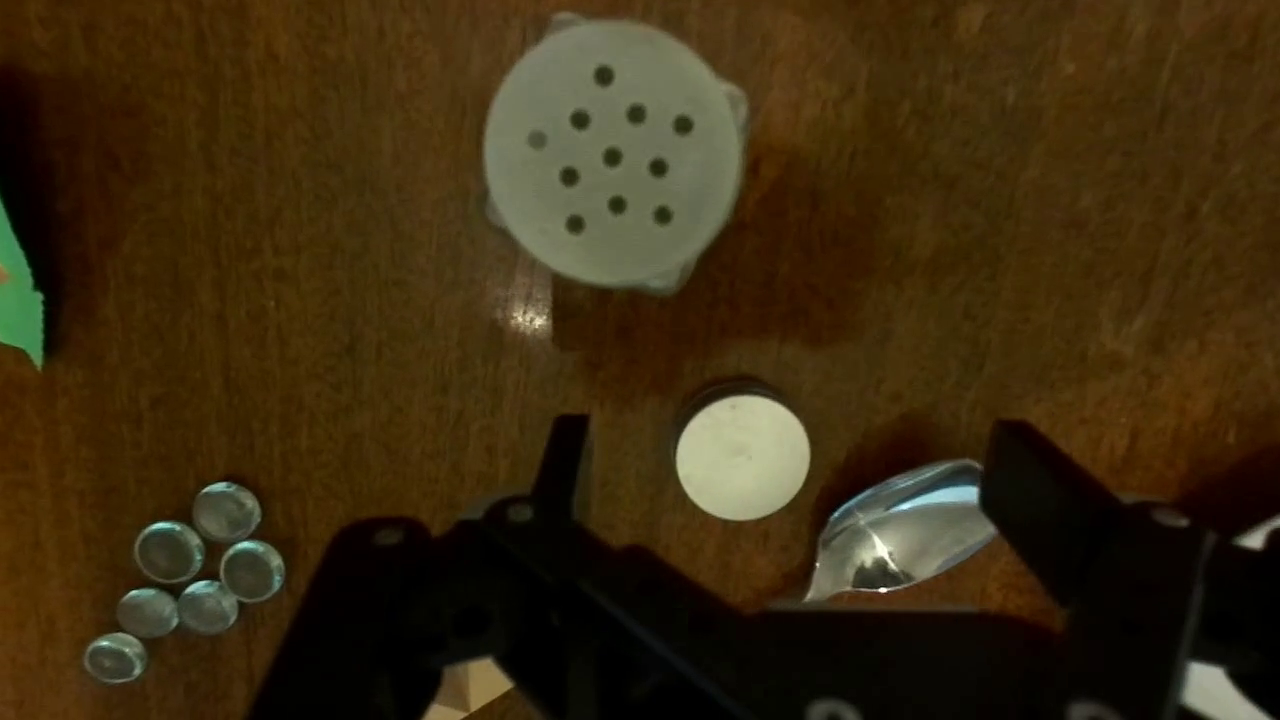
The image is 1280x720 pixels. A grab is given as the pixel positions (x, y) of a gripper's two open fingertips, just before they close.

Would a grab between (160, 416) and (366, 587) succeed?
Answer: No

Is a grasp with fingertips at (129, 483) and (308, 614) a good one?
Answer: Yes

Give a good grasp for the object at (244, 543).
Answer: [[141, 485], [296, 614]]

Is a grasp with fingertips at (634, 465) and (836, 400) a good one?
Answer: Yes

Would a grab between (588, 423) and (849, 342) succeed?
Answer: No

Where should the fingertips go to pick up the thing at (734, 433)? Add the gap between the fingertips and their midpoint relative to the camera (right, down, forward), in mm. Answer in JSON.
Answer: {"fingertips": [[647, 484], [832, 410]], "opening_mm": 63, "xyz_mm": [29, 27, 232]}

